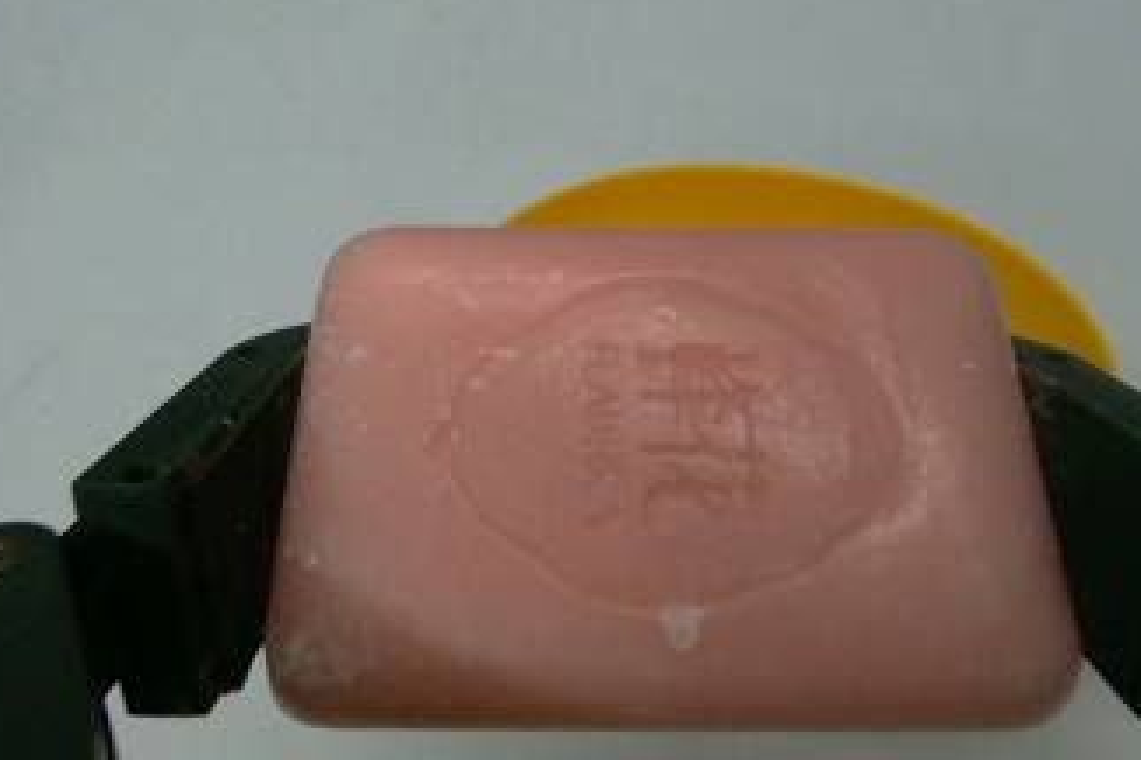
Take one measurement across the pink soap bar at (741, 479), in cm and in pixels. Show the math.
True size ~ 7.4 cm
Endpoints: (293, 476), (1042, 482)
Size in the image = sqrt((1042 - 293)**2 + (482 - 476)**2) = 749 px
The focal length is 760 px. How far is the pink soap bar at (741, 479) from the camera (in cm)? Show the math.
Distance = focal length * true size / size in the image = 760 * 7.4 / 749 = 7.5 cm
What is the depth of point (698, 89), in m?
0.271
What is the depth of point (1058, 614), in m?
0.070
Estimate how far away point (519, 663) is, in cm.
6.7
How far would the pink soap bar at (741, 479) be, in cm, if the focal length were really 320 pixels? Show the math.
Distance = focal length * true size / size in the image = 320 * 7.4 / 749 = 3.2 cm
